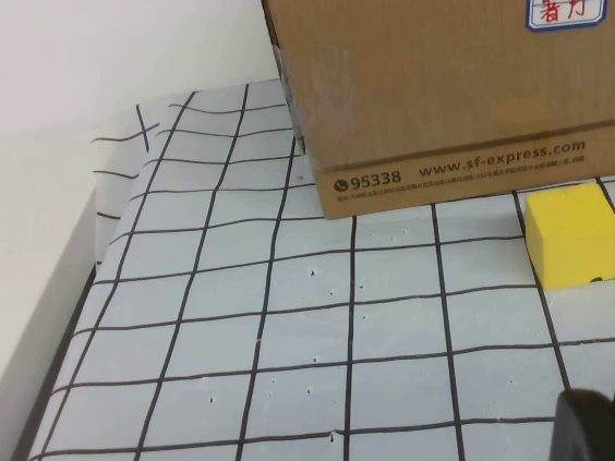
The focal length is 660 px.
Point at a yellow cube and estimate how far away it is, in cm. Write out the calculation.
Location: (573, 228)
Edge pixels: (564, 187), (581, 283)
Apparent span = sqrt((581 - 564)^2 + (283 - 187)^2) = 97 px
Physical span ≈ 4.8 cm
Depth = focal length * physical span / apparent span = 660 * 4.8 / 97 = 32.7 cm
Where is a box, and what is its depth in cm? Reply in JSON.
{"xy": [425, 100], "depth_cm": 34.6}
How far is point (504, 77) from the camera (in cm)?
34.0
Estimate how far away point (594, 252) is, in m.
0.312
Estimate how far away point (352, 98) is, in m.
0.344
